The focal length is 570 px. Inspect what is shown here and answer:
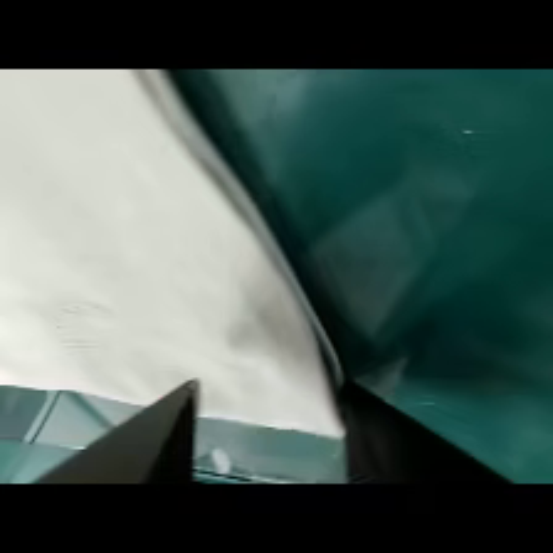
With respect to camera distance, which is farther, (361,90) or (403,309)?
(403,309)

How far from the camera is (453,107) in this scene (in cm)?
10.3

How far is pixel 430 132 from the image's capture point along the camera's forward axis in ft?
0.354

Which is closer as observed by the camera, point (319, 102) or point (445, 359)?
point (319, 102)

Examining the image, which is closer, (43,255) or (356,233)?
(356,233)

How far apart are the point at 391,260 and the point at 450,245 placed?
0.57 inches

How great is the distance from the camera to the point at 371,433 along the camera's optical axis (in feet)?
0.431

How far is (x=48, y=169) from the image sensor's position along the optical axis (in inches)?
5.95

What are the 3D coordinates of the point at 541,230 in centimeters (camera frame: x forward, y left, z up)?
(11.6, -6.1, 1.6)

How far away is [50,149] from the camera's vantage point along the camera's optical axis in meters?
0.145

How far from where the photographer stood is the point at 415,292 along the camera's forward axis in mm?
140

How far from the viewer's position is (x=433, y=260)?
131 millimetres

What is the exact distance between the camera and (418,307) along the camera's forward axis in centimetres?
14.4

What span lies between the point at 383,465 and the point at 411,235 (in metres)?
0.051

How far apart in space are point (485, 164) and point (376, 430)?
61 mm

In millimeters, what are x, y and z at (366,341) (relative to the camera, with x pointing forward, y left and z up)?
(160, -36, -10)

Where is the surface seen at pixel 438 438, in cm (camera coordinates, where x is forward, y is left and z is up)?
(12.2, -4.3, -2.8)

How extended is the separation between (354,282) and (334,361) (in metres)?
0.035

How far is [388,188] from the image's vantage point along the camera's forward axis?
12.1 centimetres
